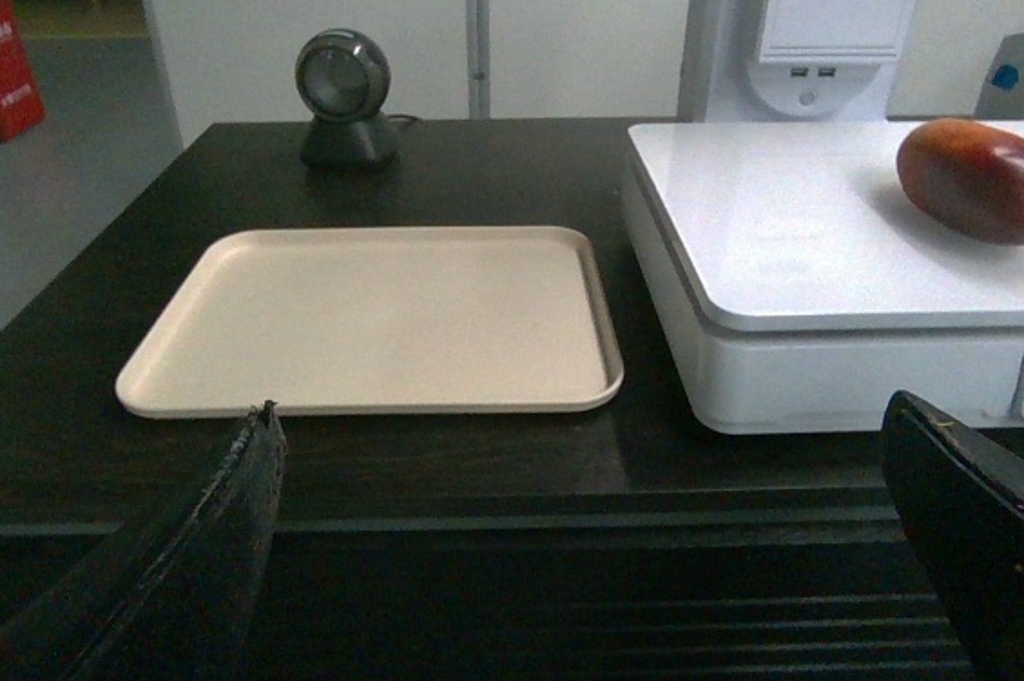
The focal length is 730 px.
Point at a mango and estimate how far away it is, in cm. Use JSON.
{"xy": [985, 183], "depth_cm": 38.4}
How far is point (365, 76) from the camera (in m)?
0.706
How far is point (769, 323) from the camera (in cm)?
35.2
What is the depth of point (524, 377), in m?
0.445
